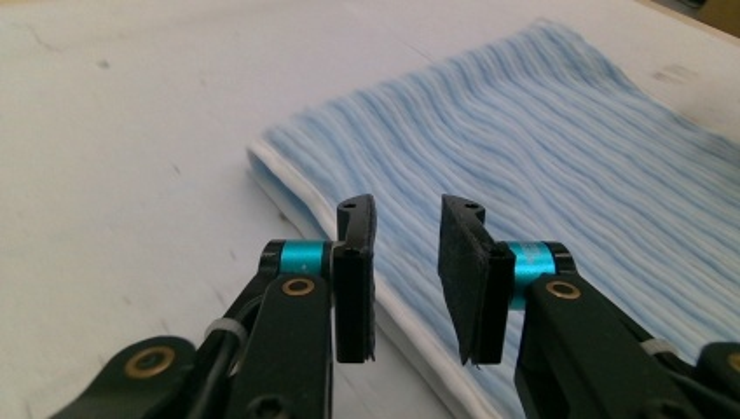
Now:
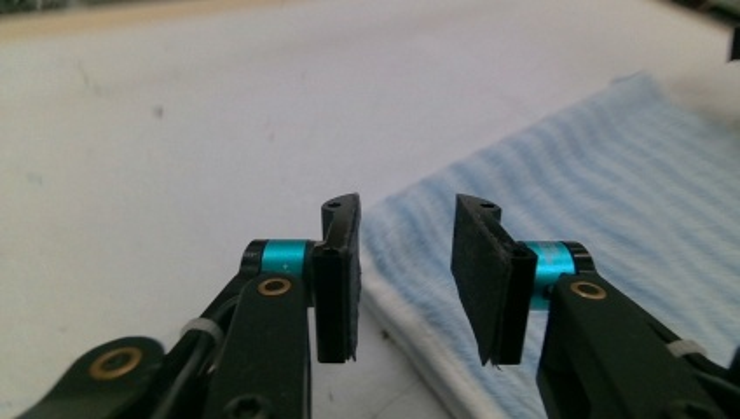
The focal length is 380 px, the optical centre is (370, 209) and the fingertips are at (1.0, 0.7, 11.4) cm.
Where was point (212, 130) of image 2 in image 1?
[151, 77]
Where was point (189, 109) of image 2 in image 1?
[131, 62]
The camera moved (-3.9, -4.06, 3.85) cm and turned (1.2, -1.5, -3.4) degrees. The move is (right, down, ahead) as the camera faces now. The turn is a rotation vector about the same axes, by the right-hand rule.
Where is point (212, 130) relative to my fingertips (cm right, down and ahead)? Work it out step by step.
In image 1: (151, 77)
Lens distortion: small
Without the rotation = (151, 77) rotated by (-1.2, 1.5, 3.4) degrees = (173, 76)
Shift in y = 76 - 130 = -54 px
Pixels from centre = 76 - 209 = -133 px
Depth = (focal length * move down - pixels from centre * move ahead) / shift = (380 * (-4.06) - (-133) * 3.85) / (-54) = (-1542.8 - (-512.05)) / (-54) = -1030.75 / (-54) = 19.1 cm
Right of the camera = (x - centre x) * depth / focal length = (212 - 370) * 19.1 / 380 = -7.9 cm
Down from the camera = (y - centre y) * depth / focal length = (130 - 209) * 19.1 / 380 = -4.0 cm
From the fingertips = (right, down, depth) - fingertips = (-7.9, -4.0, 19.1) - (1.0, 0.7, 11.4) = (-8.9, -4.7, 7.7) cm
Between the fingers? no
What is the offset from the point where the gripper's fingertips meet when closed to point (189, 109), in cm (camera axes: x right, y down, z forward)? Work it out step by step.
In image 1: (131, 62)
Lens distortion: small
Without the rotation = (131, 62) rotated by (-1.2, 1.5, 3.4) degrees = (155, 60)
Shift in y = 60 - 109 = -49 px
Pixels from centre = 60 - 209 = -149 px
Depth = (focal length * move down - pixels from centre * move ahead) / shift = (380 * (-4.06) - (-149) * 3.85) / (-49) = (-1542.8 - (-573.65)) / (-49) = -969.15 / (-49) = 19.8 cm
Right of the camera ~ -9.5 cm
Down from the camera ~ -5.3 cm
From the fingertips = (right, down, depth) - fingertips = (-9.5, -5.3, 19.8) - (1.0, 0.7, 11.4) = (-10.5, -6.0, 8.4) cm
Between the fingers? no
